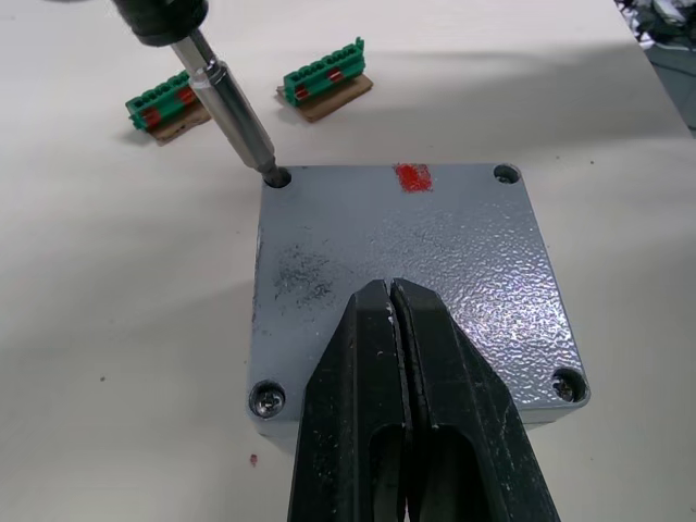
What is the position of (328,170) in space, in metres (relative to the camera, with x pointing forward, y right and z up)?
(0.114, -0.006, 0.024)

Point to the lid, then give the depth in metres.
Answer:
(479, 250), 0.105 metres

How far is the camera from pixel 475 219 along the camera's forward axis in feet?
0.362

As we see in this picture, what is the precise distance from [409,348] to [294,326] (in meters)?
0.028

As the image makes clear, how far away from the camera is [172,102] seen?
0.184m

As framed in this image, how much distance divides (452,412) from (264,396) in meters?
0.040

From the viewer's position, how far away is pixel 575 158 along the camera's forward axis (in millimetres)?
186

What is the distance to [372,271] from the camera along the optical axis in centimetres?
10.0

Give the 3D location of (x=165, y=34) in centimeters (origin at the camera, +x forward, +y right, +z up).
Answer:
(6.8, -3.0, 3.7)

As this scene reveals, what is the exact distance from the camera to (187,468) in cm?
11.4

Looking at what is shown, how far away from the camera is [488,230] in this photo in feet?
0.357

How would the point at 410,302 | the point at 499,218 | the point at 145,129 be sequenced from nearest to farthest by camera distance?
the point at 410,302, the point at 499,218, the point at 145,129

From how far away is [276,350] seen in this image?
88 mm

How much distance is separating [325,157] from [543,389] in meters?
0.132

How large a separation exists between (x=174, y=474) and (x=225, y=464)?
0.53 inches

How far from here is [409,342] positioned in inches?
2.98

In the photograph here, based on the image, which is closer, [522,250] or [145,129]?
[522,250]
